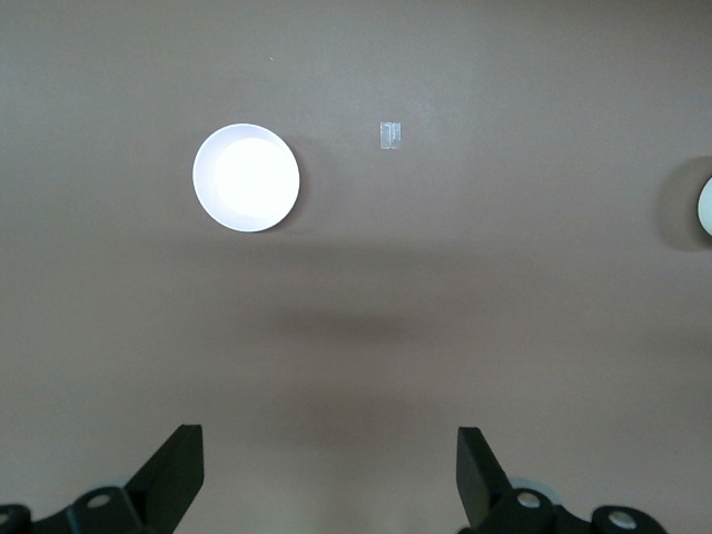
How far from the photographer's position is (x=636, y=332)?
580 mm

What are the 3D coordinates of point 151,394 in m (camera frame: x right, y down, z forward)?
(-0.292, 0.173, 0.603)

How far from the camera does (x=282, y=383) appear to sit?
23.55 inches

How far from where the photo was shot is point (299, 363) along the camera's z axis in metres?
0.590

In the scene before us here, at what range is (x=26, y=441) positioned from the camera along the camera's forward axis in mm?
623

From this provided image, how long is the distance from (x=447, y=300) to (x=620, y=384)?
0.278 metres

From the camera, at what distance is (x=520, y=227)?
543 mm

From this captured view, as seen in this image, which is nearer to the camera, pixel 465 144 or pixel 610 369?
pixel 465 144

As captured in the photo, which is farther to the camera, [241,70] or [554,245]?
[554,245]

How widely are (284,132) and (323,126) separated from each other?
1.86 inches

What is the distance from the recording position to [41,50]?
489 mm

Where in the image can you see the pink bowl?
[246, 176]

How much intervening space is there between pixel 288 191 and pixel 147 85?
0.204 metres

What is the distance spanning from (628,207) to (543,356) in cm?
22.0

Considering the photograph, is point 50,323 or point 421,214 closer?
point 421,214

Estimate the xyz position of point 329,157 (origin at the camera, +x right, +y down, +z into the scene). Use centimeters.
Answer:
(-3.6, -13.8, 52.2)

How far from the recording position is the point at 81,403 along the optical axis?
1.991 ft

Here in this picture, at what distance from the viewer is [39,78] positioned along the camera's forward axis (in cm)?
49.7
